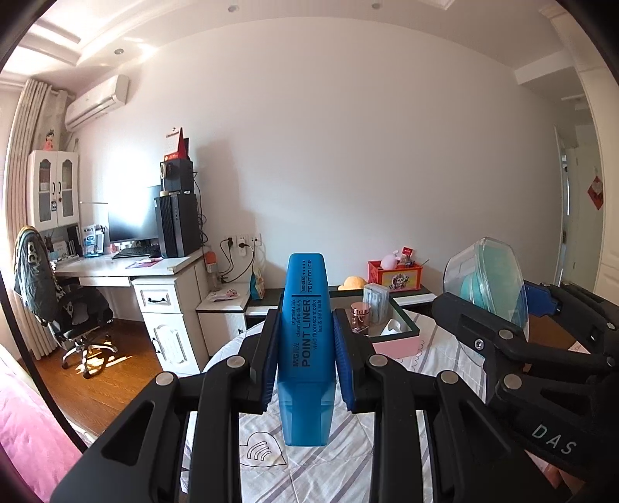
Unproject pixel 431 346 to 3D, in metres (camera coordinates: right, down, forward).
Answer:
(0.265, 0.192, 0.419)

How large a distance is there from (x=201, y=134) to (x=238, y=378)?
1.77 meters

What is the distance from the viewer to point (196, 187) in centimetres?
149.0

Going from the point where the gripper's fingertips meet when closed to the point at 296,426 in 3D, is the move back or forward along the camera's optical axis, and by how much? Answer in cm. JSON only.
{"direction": "back", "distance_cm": 4.4}

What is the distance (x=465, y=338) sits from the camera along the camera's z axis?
87 millimetres

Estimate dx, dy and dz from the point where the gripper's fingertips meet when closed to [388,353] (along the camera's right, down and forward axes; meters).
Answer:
(0.160, 0.151, 0.273)

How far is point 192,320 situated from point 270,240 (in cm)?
72.7

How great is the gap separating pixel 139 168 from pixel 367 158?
1.72 meters

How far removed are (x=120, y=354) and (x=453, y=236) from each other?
2.81 metres

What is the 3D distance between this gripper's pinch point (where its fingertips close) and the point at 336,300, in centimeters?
50.8

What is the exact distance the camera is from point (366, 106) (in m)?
1.43

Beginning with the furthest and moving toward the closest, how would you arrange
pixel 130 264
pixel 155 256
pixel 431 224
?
pixel 431 224, pixel 155 256, pixel 130 264

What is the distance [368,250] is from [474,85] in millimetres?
1934

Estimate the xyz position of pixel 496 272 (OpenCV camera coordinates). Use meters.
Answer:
(0.101, 0.009, 0.095)

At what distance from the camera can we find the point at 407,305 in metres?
1.31

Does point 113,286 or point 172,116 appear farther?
point 172,116

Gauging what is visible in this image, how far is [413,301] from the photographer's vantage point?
1.31 metres

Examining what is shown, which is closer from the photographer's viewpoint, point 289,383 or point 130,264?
point 289,383

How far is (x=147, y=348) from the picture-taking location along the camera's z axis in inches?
57.90

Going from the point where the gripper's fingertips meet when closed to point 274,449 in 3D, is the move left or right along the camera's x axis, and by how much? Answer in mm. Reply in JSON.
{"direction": "left", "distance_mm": 38}

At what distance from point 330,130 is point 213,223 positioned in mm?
1024

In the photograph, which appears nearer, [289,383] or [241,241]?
[289,383]

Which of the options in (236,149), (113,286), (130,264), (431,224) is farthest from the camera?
(431,224)

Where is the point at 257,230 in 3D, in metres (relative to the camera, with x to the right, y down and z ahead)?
(-0.314, -0.163, 1.577)

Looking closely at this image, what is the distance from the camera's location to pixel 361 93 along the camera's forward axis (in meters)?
1.40

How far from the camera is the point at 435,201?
61.81 inches

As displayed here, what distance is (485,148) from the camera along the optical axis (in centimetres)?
147.9
